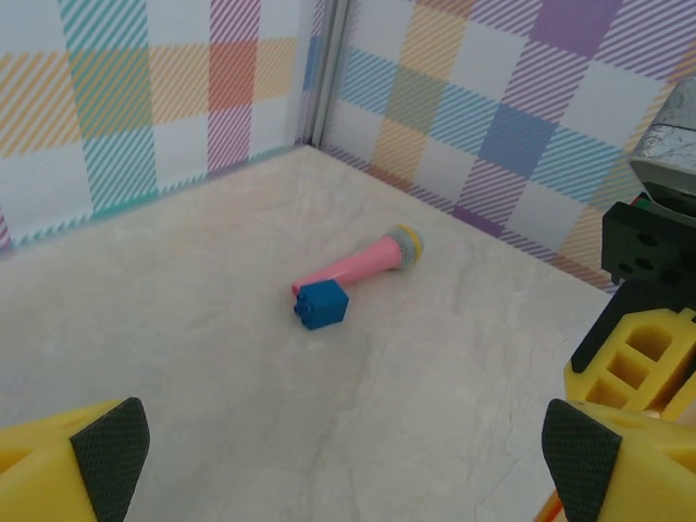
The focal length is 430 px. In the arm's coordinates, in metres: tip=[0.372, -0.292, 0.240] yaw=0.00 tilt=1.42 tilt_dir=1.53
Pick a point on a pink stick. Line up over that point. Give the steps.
Pink stick: pixel (352, 269)
Going straight down, the gripper lands: below the picture
Offset right in the picture ~ 0.051 m
Offset up in the picture ~ 0.317 m
Picture right, in the arm's axes = (cos(yaw), sin(yaw)) = (cos(0.00), sin(0.00)) = (1.000, 0.000)
Picture up, in the arm's axes = (-sin(yaw), cos(yaw)) = (0.000, 1.000)
Move = offset right * picture right + offset up * picture up = 0.051 * (1.000, 0.000) + 0.317 * (0.000, 1.000) = (0.051, 0.317) m
New position = tip + move = (0.372, -0.292) + (0.051, 0.317) = (0.423, 0.025) m
Distance to move = sqrt(0.051**2 + 0.317**2) = 0.321 m
Already lined up (within 0.02 m)? 0.321 >= 0.02, so no
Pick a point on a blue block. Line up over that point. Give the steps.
Blue block: pixel (322, 303)
Going straight down, the gripper lands: below the picture
Offset right in the picture ~ 0.019 m
Offset up in the picture ~ 0.248 m
Picture right, in the arm's axes = (cos(yaw), sin(yaw)) = (cos(0.00), sin(0.00)) = (1.000, 0.000)
Picture up, in the arm's axes = (-sin(yaw), cos(yaw)) = (0.000, 1.000)
Move = offset right * picture right + offset up * picture up = 0.019 * (1.000, 0.000) + 0.248 * (0.000, 1.000) = (0.019, 0.248) m
New position = tip + move = (0.372, -0.292) + (0.019, 0.248) = (0.391, -0.044) m
Distance to move = sqrt(0.019**2 + 0.248**2) = 0.249 m
Already lined up (within 0.02 m)? 0.249 >= 0.02, so no
